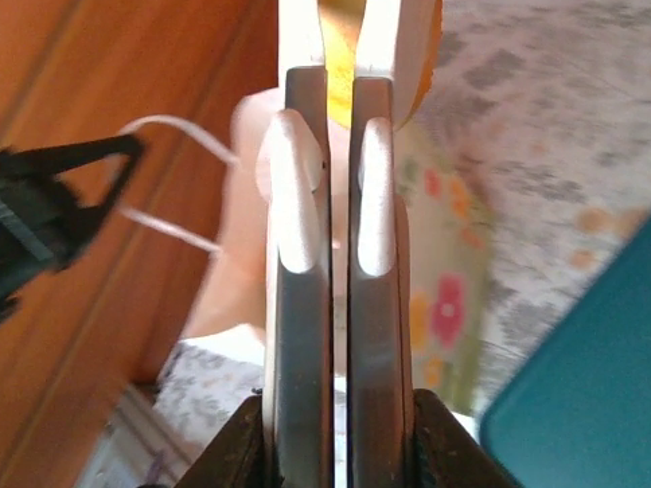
Compare the depth of point (x=605, y=434) and point (x=619, y=190). Which is farther?
Point (x=619, y=190)

Calculate the distance from point (x=145, y=258) to point (x=627, y=402). Round it.
63 cm

I want to know how far point (x=509, y=241) is from the camera. Round it.
53 cm

I need to know: is point (x=627, y=402) nearer the camera than point (x=190, y=485) is?
No

From where this photo was taken, how far away is point (x=54, y=215)? Round it.
30 cm

How far is point (x=145, y=258) from where the picture was taken? Round it.
77 cm

Judging from the image, how far is point (x=619, y=190) from point (x=605, y=434)? Round it.
22 cm

Distance between point (x=190, y=485) and point (x=509, y=241) please
Round it.
51 cm

